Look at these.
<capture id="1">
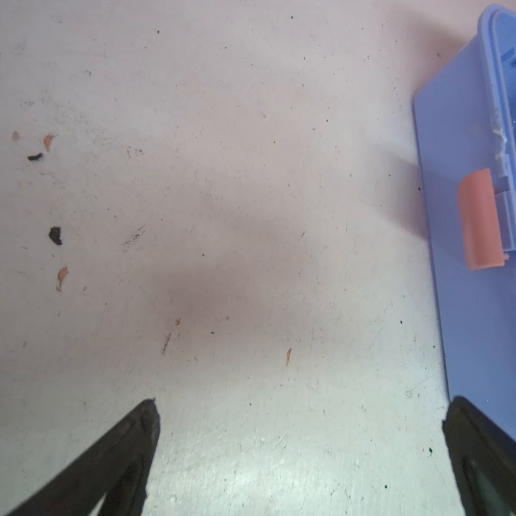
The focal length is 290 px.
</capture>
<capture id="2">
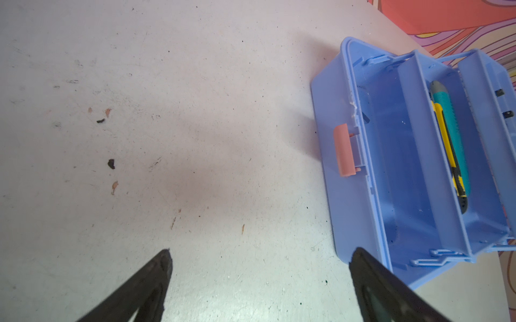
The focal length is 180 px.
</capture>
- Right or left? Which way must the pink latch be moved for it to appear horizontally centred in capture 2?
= left
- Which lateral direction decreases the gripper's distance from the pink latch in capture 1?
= right
